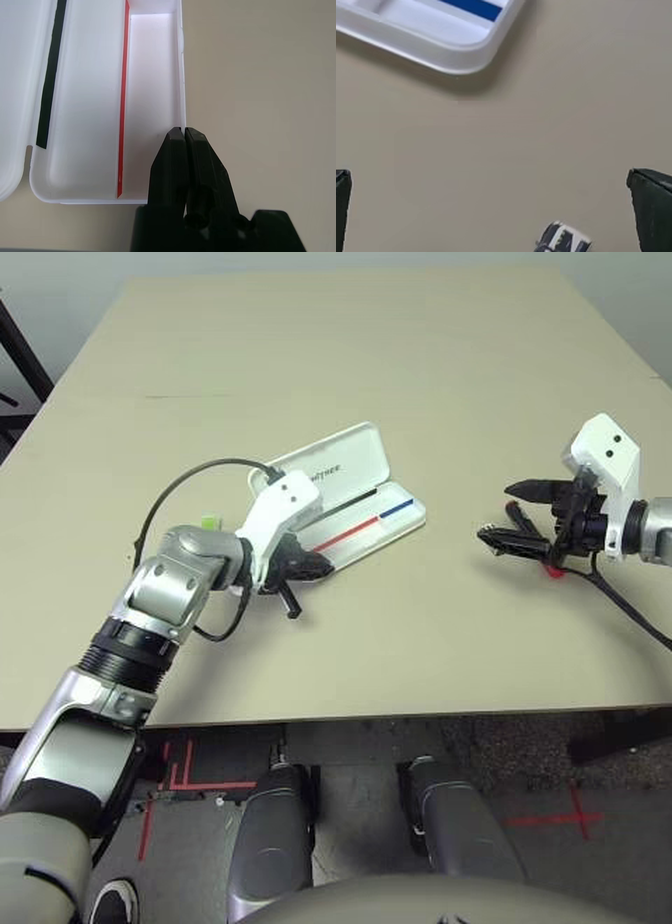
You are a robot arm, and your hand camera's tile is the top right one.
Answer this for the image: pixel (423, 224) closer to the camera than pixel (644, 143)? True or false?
true
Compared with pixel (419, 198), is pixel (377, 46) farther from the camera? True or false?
true
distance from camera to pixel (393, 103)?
around 0.215 m
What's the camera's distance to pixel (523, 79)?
around 0.234 m
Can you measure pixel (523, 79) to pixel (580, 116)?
around 0.032 m
